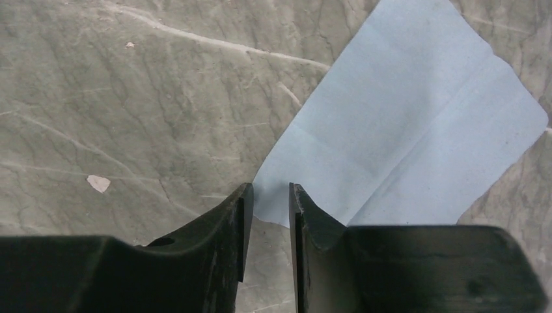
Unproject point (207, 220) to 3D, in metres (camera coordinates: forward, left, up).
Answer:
(0.092, 0.024, -0.021)

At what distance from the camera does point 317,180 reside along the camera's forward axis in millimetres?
157

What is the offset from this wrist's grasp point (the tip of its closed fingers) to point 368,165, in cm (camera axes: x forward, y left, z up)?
(0.9, -5.4, 1.3)

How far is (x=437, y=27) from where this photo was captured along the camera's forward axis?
134 mm

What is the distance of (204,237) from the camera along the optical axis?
7.6 cm

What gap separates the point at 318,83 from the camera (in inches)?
5.35

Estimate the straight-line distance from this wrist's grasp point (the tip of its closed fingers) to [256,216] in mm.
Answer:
21

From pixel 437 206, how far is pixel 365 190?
0.05 m

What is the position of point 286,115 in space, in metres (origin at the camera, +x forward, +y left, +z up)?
(0.140, -0.003, 0.020)

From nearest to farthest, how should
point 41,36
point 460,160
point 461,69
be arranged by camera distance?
point 41,36 → point 461,69 → point 460,160

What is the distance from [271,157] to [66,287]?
120 mm

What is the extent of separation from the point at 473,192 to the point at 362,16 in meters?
0.13

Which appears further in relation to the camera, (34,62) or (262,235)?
(262,235)

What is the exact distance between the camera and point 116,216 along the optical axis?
147mm

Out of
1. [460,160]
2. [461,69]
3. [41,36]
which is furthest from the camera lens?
[460,160]

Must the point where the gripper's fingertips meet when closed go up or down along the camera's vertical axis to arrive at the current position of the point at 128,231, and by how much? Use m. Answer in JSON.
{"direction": "down", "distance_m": 0.022}

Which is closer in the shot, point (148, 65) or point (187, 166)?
point (148, 65)

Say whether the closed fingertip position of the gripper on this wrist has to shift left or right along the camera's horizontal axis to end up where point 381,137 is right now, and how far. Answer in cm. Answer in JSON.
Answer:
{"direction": "right", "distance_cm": 6.0}

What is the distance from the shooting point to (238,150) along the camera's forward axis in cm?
14.3

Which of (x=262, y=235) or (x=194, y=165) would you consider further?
(x=262, y=235)

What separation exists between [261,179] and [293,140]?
2.7cm

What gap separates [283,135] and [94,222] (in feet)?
0.36

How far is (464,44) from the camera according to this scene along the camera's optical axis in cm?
13.9

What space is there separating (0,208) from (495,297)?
0.629ft

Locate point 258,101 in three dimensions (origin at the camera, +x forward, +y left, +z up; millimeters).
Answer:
(135, 11, 26)

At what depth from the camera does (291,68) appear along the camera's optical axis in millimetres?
131

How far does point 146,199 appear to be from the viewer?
0.479ft
